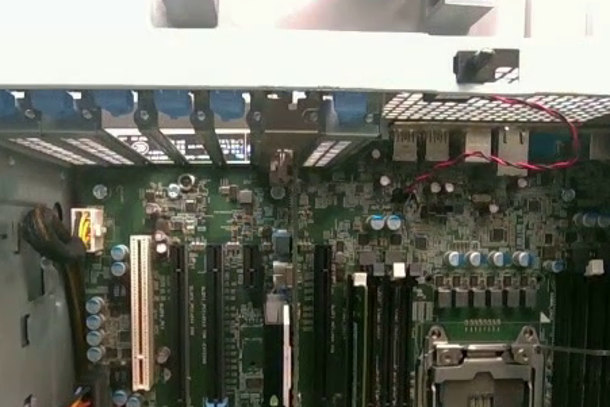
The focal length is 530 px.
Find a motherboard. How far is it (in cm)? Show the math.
Pixel: (434, 363)
Edge pixels: (110, 381), (580, 339)
Span in pixels = √((580 − 110)² + (381 − 339)²) = 472 px
Actual span ≈ 27.6 cm
Distance from the camera = focal length × actual span / span in pixels = 530 × 27.6 / 472 = 31.0 cm
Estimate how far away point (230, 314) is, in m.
0.307
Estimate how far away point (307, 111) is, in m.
0.190
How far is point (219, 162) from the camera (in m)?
0.288
